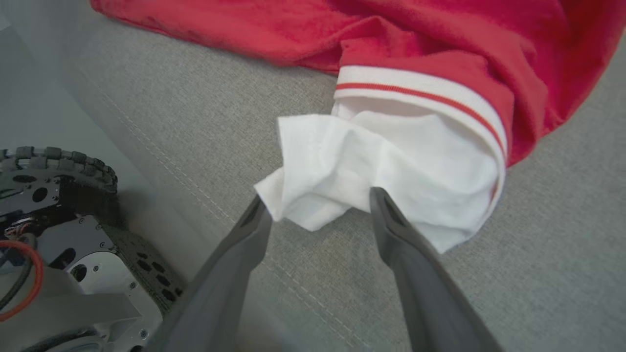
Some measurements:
Looking through the camera, the spot at pixel <355, 292> is about 12.9 cm away.
Of the spot at pixel <200, 114> and the spot at pixel <404, 208>, the more remote from the camera is the spot at pixel <200, 114>.
Of the two, the spot at pixel <209, 207> and the spot at pixel <332, 274>, the one nearest the camera is the spot at pixel <332, 274>.
In this image, the depth of the spot at pixel <309, 83> is roughly 16.3 cm.
